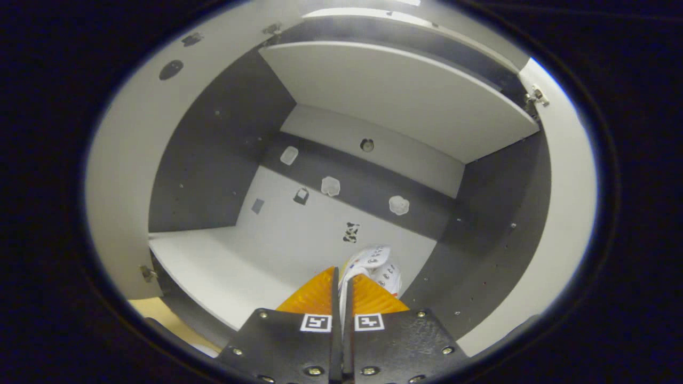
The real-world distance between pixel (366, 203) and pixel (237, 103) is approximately 36.5 cm.
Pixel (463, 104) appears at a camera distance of 19.3 cm.
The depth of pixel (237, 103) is 23.5 cm.
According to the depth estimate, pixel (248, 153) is 35.3 cm from the camera.
